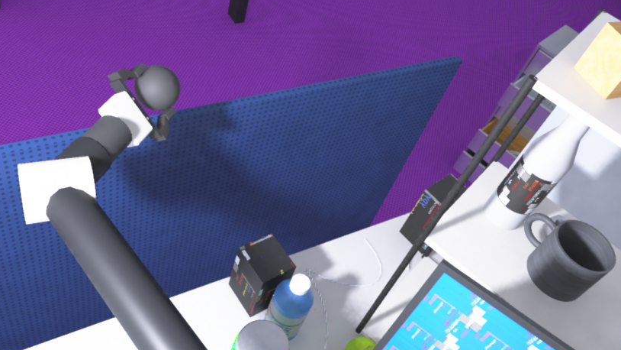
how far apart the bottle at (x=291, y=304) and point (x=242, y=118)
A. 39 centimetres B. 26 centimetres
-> A
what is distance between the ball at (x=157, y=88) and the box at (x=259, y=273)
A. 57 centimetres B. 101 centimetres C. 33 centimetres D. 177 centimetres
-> C
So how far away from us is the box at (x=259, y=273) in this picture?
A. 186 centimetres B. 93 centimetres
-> B
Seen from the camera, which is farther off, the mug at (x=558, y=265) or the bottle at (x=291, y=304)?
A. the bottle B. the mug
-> A
